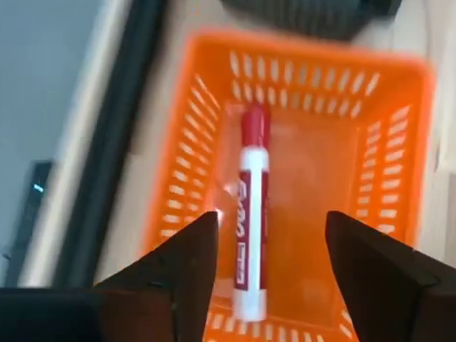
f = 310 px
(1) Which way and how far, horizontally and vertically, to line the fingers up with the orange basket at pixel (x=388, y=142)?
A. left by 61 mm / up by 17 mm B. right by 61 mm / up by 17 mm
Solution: B
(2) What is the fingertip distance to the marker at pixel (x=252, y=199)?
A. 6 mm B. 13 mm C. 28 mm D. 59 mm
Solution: D
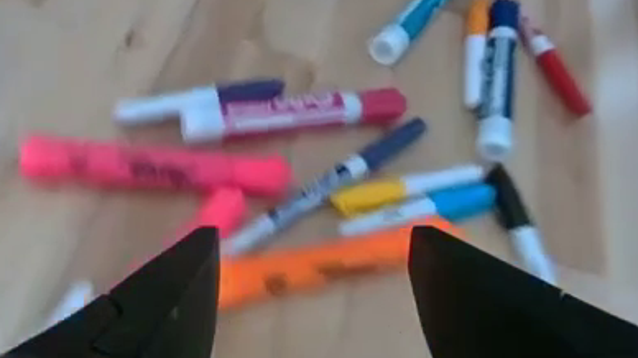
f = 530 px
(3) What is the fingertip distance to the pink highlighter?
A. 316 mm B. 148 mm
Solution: B
